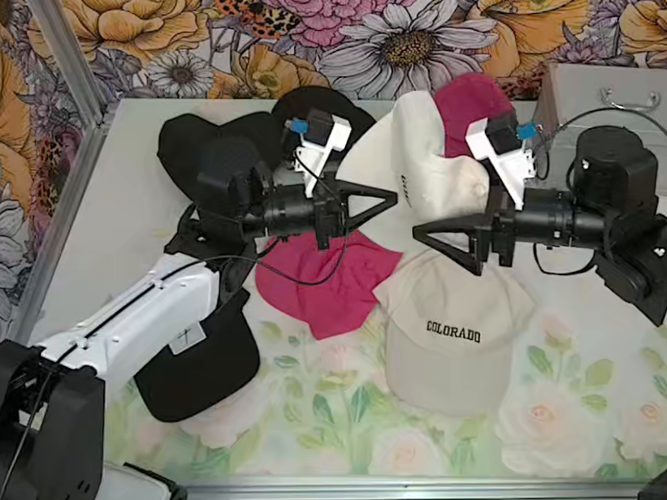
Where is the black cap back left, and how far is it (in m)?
(180, 141), 1.123 m
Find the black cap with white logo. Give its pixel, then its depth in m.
(209, 361), 0.886 m
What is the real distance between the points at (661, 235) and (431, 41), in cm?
68.6
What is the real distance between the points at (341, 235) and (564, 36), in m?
0.676
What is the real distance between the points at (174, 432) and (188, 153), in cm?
46.5
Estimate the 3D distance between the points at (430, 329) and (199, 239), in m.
0.390
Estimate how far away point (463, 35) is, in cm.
113.9
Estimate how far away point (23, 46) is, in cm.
103.1
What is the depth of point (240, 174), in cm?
62.7
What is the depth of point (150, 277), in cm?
57.7
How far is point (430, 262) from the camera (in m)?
0.914
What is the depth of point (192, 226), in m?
0.676
